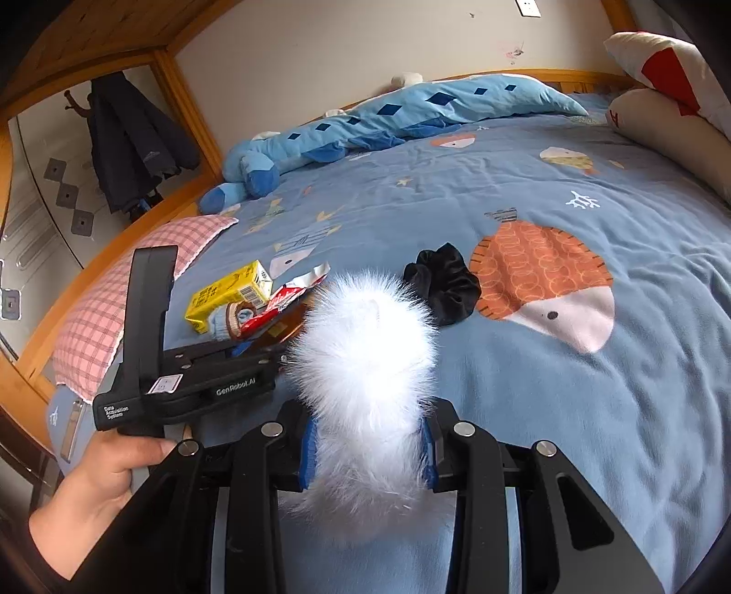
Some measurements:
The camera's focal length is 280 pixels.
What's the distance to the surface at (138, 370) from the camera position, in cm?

11.9 centimetres.

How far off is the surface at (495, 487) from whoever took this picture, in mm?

50 millimetres, roughly.

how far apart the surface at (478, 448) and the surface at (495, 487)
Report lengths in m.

approx 0.016 metres

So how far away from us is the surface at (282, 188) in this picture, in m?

Around 0.865 metres.

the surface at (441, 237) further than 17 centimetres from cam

Yes.

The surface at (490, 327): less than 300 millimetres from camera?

Yes.

